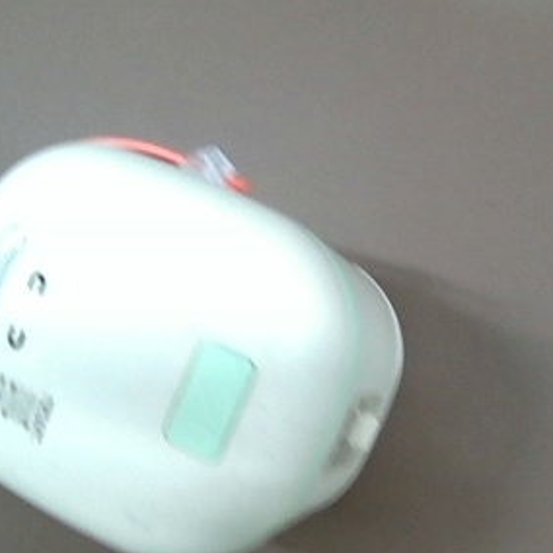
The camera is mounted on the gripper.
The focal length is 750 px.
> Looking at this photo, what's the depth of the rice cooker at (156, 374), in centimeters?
29.9 cm
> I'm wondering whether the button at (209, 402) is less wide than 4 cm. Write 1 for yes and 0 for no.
1
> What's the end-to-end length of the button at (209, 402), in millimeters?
46 mm
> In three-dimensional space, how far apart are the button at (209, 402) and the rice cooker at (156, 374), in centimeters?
2.4 cm
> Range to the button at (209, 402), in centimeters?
29.6 cm
